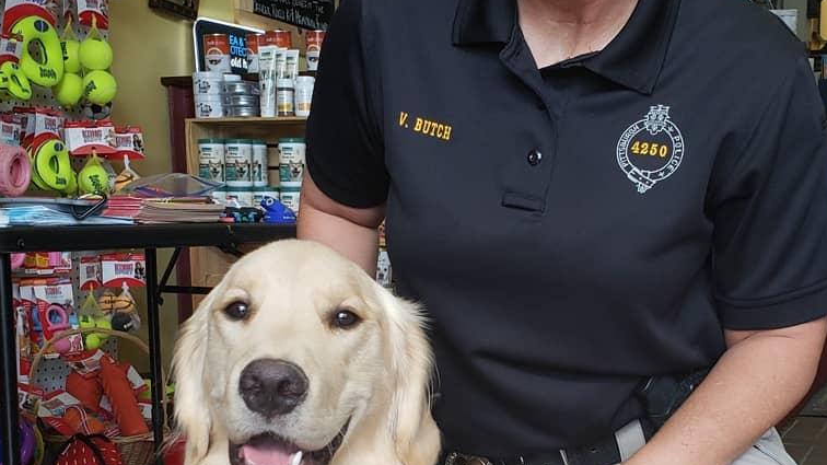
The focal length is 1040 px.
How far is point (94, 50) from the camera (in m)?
3.824
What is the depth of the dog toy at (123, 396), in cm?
366.4
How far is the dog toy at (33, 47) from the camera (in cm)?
359.2
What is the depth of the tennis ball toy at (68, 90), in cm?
373.2
